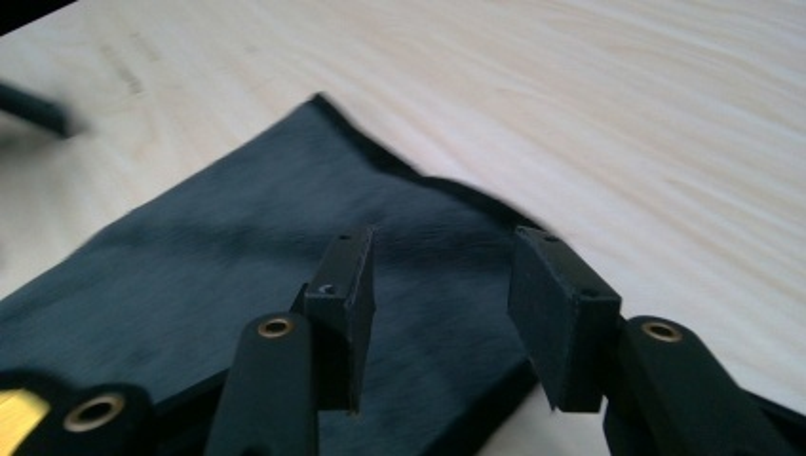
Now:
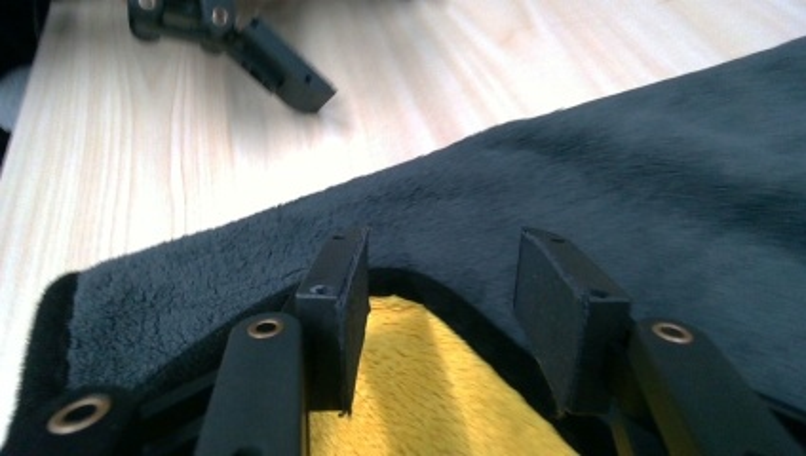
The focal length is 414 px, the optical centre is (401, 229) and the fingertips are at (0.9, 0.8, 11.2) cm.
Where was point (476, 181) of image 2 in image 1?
[80, 280]
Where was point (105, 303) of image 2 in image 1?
out of view
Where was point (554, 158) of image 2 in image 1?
[132, 245]
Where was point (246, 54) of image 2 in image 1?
out of view
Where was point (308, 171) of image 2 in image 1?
out of view
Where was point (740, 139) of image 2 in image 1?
[243, 193]
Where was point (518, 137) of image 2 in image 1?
[109, 238]
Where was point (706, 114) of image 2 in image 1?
[230, 181]
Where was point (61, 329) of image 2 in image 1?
out of view
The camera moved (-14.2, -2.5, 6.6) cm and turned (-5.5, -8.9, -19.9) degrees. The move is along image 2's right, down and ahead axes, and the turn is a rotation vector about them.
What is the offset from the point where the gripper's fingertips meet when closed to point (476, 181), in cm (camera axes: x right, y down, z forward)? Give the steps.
Same point in image 1: (80, 280)
Lens distortion: small
With the camera's turn undone = (80, 280) rotated by (5.5, 8.9, 19.9) degrees = (178, 147)
Shift in x = 178 - 476 = -298 px
Pixels from centre = 178 - 401 = -223 px
Depth = (focal length × move right - pixels from centre × move ahead) / shift = (414 × (-14.2) - (-223) × 6.6) / (-298) = (-5878.8 - (-1471.8)) / (-298) = -4407 / (-298) = 14.8 cm
Right of the camera = (x - centre x) × depth / focal length = (476 - 401) × 14.8 / 414 = 2.7 cm
Down from the camera = (y - centre y) × depth / focal length = (181 - 229) × 14.8 / 414 = -1.7 cm
From the fingertips = (right, down, depth) - fingertips = (2.7, -1.7, 14.8) - (0.9, 0.8, 11.2) = (1.8, -2.5, 3.6) cm
If I closed now, would that point be between the fingertips? no
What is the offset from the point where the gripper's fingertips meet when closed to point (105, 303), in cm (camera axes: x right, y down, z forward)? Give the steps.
Same point in image 1: out of view, so can't triangulate
Estimated depth ≈ 12.6 cm
Right of the camera = (x - centre x) × depth / focal length = (105 - 401) × 12.6 / 414 = -9.0 cm
Down from the camera = (y - centre y) × depth / focal length = (303 - 229) × 12.6 / 414 = 2.3 cm
From the fingertips = (right, down, depth) - fingertips = (-9.0, 2.3, 12.6) - (0.9, 0.8, 11.2) = (-9.9, 1.5, 1.4) cm
If I closed now, would that point be between the fingertips? no
